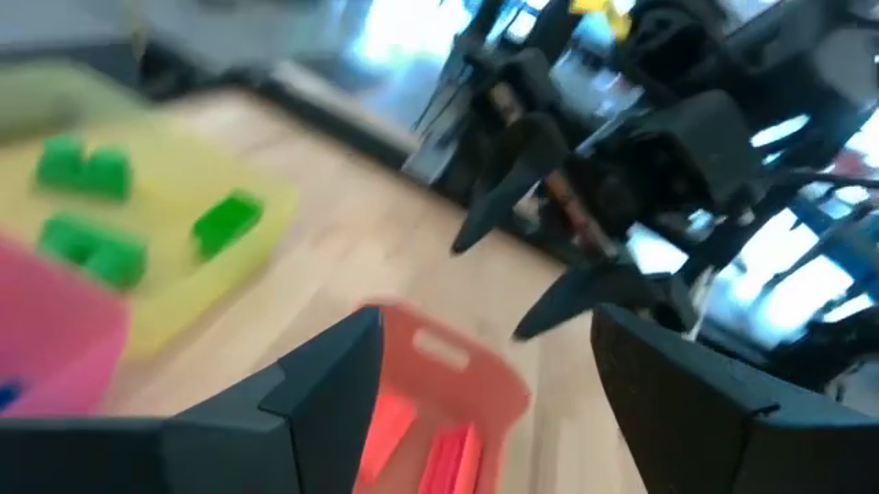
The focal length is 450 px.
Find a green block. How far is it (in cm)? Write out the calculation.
Location: (224, 224)
Edge pixels: (198, 243), (257, 200)
Span in pixels = √((257 − 198)² + (243 − 200)²) = 73 px
Physical span ≈ 6.5 cm
Depth = focal length × physical span ÷ span in pixels = 450 × 6.5 ÷ 73 = 40.1 cm
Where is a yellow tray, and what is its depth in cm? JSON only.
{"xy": [187, 176], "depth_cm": 42.2}
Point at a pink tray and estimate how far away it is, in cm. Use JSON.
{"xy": [62, 316], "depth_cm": 26.6}
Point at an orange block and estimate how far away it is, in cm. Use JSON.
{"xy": [394, 412], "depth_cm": 32.0}
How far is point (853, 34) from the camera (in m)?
0.221
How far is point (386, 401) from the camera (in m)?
0.324
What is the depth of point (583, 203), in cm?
25.5
